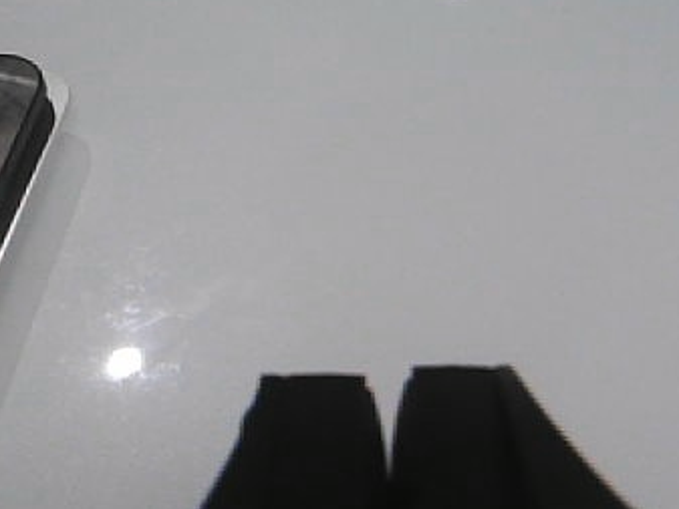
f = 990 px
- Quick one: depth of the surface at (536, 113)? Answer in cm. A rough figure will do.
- Approximately 47 centimeters.
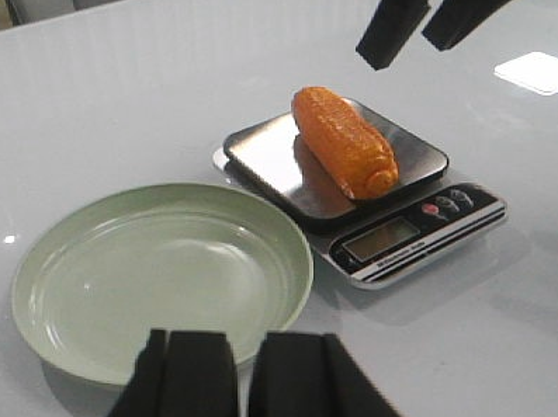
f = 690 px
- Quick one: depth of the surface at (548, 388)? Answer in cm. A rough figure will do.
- Approximately 41 centimeters.
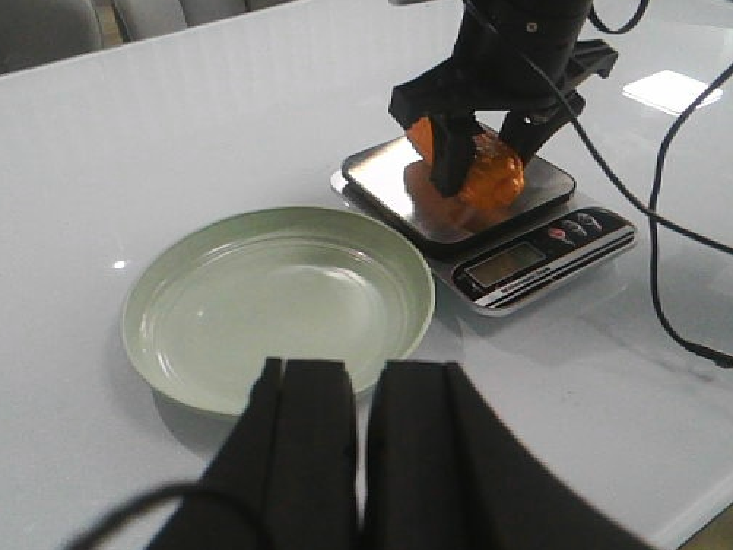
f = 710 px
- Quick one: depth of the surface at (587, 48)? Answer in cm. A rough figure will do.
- Approximately 47 centimeters.
